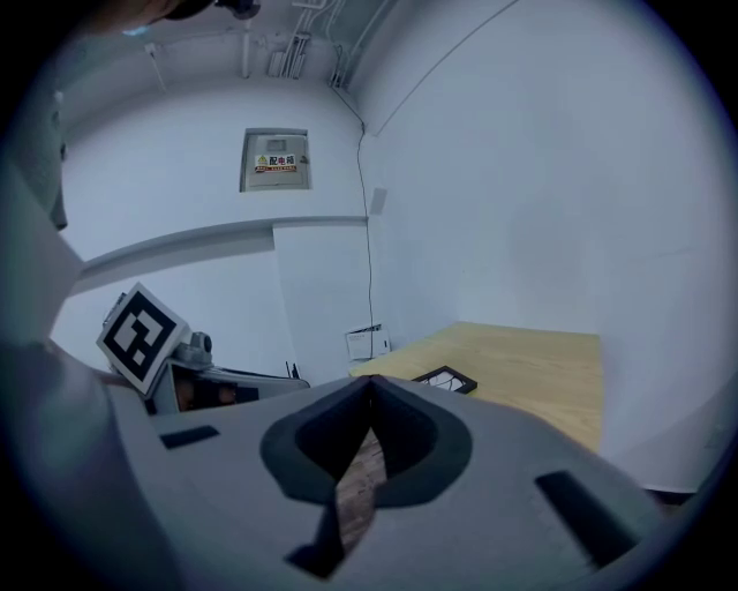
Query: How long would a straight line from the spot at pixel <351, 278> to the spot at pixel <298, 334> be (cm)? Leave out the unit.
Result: 49.2
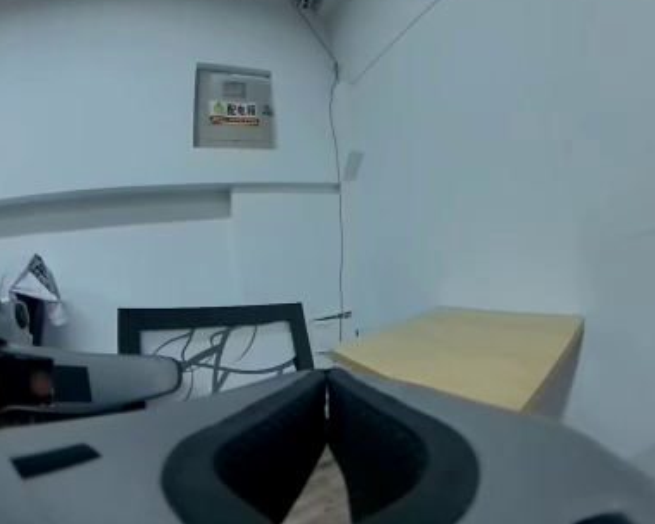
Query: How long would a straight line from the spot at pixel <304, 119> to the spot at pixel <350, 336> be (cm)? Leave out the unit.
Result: 129.9
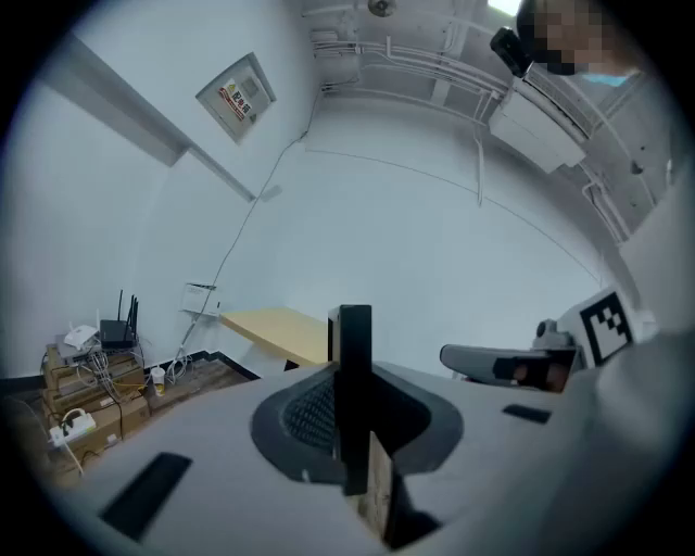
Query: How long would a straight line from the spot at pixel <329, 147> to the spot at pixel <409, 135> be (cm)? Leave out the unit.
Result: 75.8
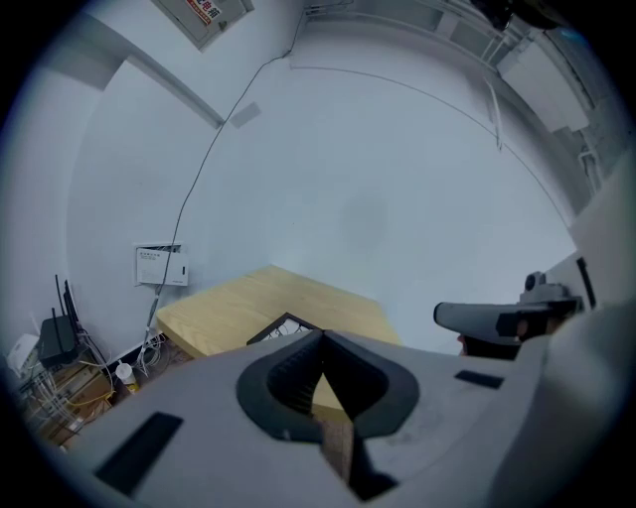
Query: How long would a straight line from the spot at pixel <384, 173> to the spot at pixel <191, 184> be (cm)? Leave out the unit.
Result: 104.2
